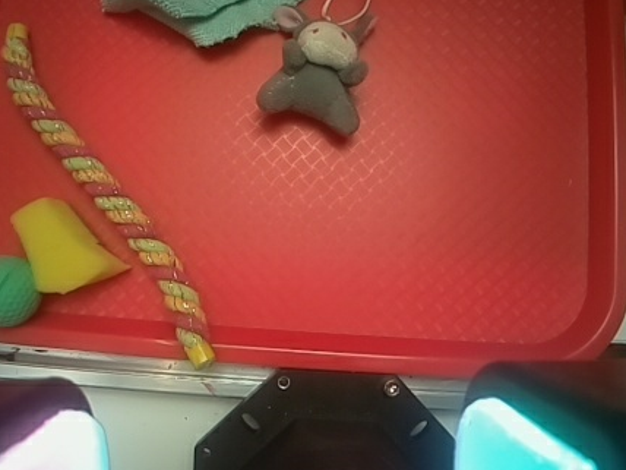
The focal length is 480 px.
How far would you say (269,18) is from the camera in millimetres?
284

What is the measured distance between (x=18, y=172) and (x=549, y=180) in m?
0.32

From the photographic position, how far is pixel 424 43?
0.30 metres

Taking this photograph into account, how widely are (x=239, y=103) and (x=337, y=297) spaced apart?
13.0cm

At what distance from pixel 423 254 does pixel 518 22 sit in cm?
15.9

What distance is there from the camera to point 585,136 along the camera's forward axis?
305 millimetres

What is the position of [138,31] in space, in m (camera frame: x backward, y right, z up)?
(-0.285, -0.107, 0.126)

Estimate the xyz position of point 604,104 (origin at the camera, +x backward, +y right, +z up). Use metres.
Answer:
(-0.303, 0.181, 0.080)

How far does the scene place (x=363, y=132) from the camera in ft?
0.96

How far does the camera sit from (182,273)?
0.890 ft

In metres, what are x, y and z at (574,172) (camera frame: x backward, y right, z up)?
(-0.302, 0.160, 0.038)

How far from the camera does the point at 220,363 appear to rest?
10.88 inches

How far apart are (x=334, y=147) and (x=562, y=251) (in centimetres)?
15.1

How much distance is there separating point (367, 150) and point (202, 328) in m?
0.14

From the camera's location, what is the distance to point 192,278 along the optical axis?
0.28 meters

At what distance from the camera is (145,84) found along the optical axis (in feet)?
0.93

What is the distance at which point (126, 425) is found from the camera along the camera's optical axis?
0.898 feet

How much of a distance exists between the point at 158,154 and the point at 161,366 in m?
0.13
